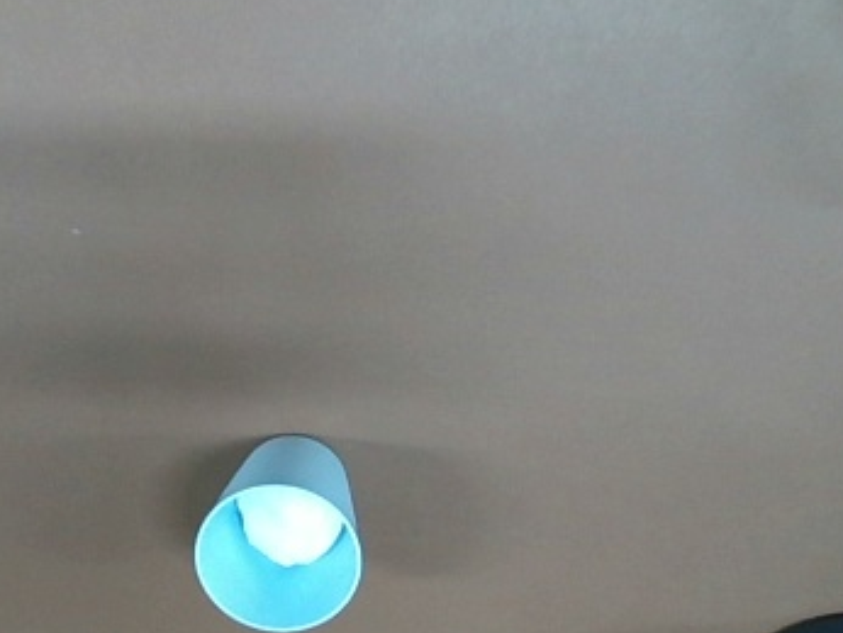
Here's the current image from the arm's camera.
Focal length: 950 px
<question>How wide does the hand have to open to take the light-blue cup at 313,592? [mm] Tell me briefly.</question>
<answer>About 81 millimetres across.</answer>
